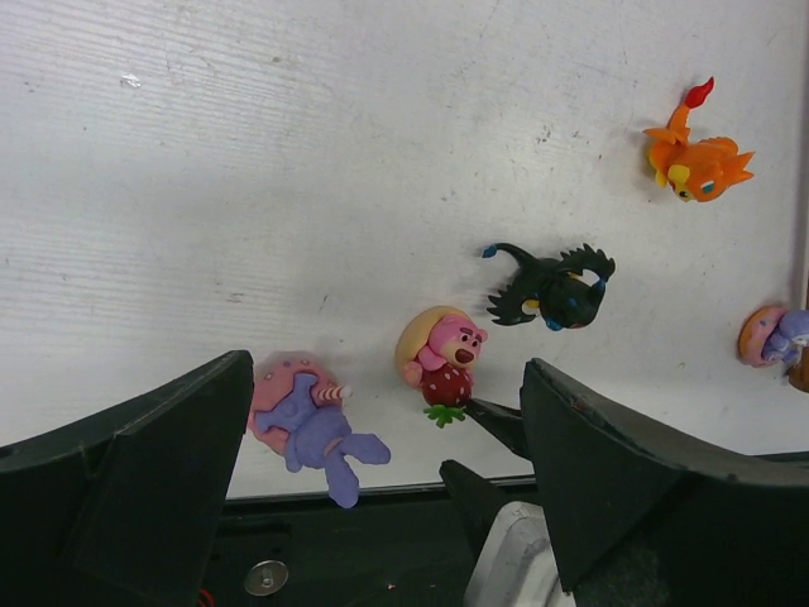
If you rotated the image a half turn, which side of the orange toy located at x=695, y=157 would the black winged toy located at x=553, y=288 be on, left or right?
right
To push the black winged toy located at x=553, y=288 toward the orange toy located at x=695, y=157, should I put my hand on the right or left side of the black winged toy located at x=553, y=288, as seen from the camera?
left
